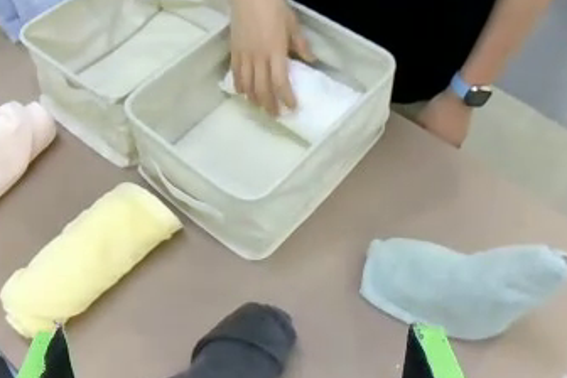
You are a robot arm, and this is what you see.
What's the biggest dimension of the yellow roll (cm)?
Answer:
22.4
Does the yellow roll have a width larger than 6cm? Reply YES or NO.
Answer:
YES
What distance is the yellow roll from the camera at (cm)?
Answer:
67.6
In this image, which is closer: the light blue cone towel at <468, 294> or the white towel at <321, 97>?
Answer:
light blue cone towel
